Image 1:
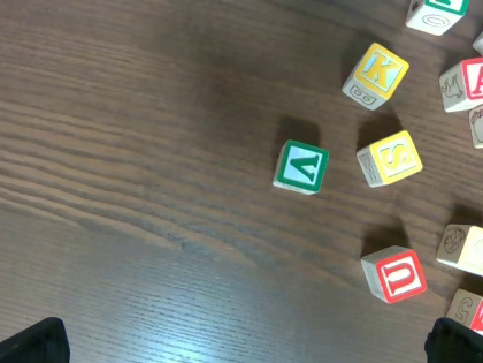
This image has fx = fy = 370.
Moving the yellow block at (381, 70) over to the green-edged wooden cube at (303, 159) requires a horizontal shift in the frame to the left.
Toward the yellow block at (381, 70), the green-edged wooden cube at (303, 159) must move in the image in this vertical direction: up.
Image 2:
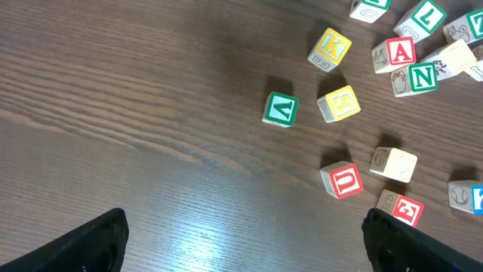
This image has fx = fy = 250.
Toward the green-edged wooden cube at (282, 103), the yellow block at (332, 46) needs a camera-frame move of 55 millimeters left, 61 millimeters down and 3 millimeters back.
